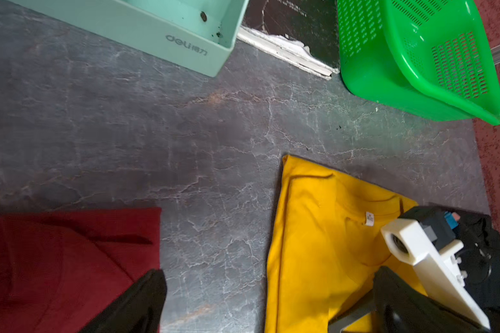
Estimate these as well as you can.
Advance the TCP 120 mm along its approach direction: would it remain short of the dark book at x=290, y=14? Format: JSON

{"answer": true}

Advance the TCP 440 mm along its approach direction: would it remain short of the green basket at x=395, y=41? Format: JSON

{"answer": false}

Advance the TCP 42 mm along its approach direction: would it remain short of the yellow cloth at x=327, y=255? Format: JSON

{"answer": true}

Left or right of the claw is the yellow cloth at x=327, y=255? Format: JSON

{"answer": "right"}

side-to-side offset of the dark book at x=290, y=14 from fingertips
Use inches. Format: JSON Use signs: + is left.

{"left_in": -1.1}

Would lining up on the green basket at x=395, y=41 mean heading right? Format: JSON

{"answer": true}

